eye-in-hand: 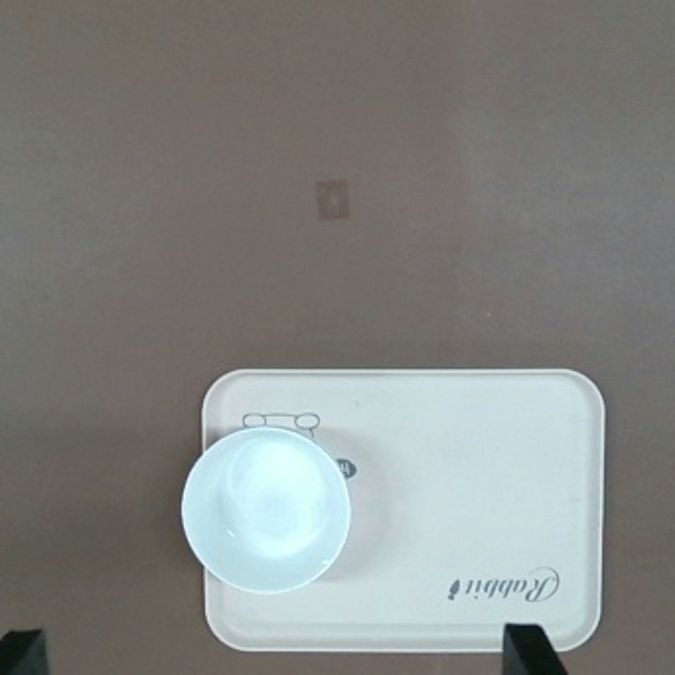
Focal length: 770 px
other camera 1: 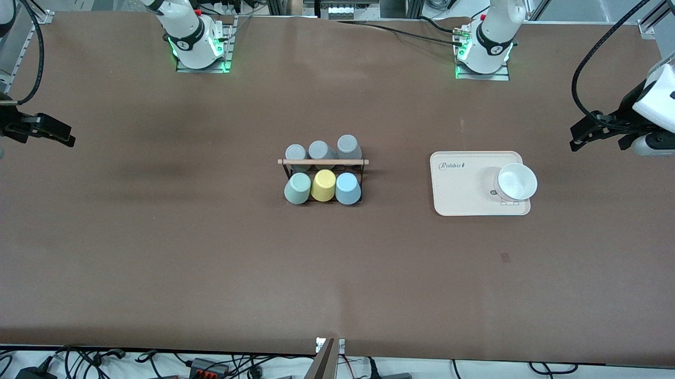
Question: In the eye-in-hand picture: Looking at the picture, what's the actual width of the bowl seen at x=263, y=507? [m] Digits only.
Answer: 0.120

